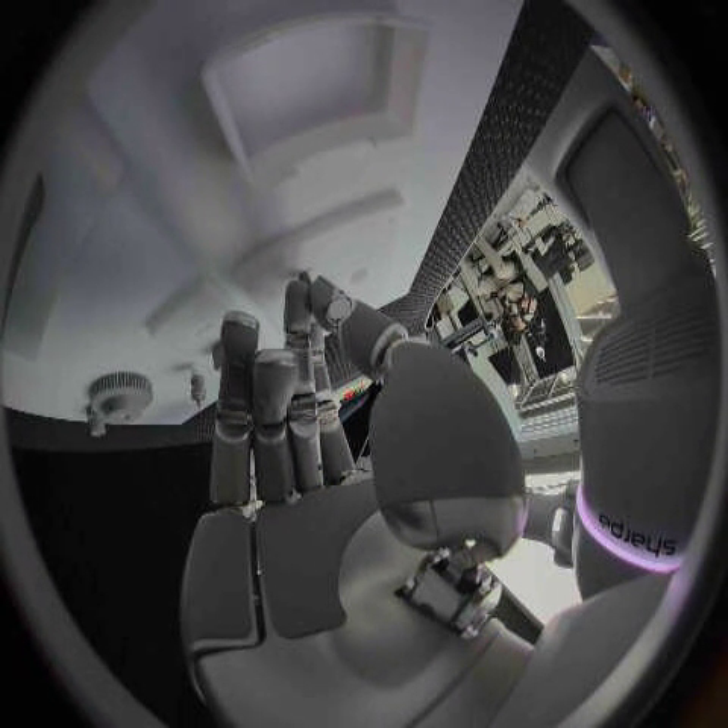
shallower of pixel (404,319) and pixel (501,294) = pixel (404,319)
shallower of pixel (196,369) and pixel (381,197) = pixel (381,197)
shallower of pixel (381,241) and pixel (319,185) = pixel (319,185)
distance between pixel (319,185) and pixel (381,241) (metres) = 0.074
pixel (358,222) observed depth (metres) = 0.123
pixel (404,319)–pixel (381,197) distance (metres) = 0.275
point-to-point distance pixel (501,294)–pixel (358,222) (metres) = 2.653
